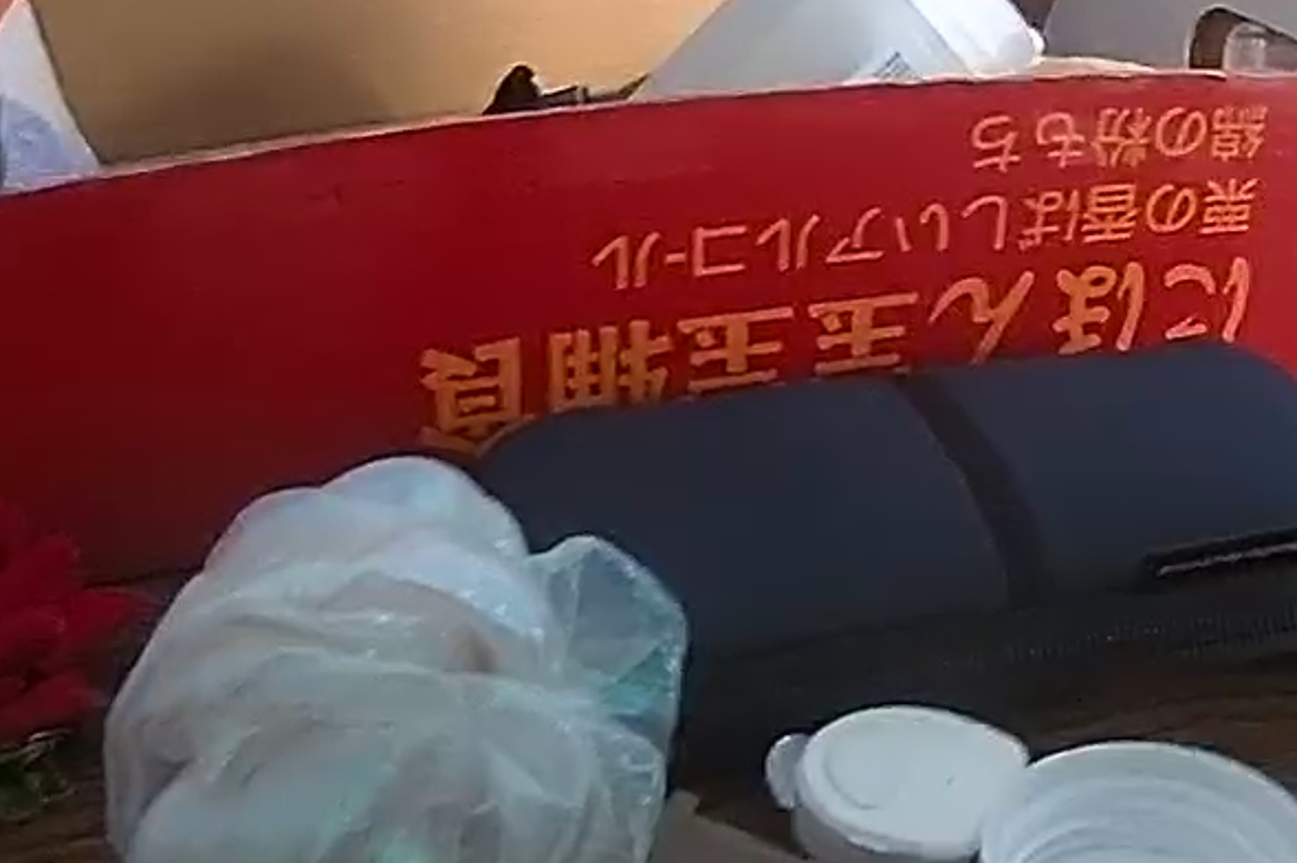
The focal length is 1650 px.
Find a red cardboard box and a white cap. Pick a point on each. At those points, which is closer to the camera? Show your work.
Red cardboard box: at (304, 269), depth ≈ 23.3 cm
White cap: at (890, 787), depth ≈ 19.8 cm
Depths: 19.8 < 23.3
Closer to the camera: white cap
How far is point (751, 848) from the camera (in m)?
0.196
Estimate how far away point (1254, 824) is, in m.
0.188
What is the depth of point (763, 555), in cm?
21.5
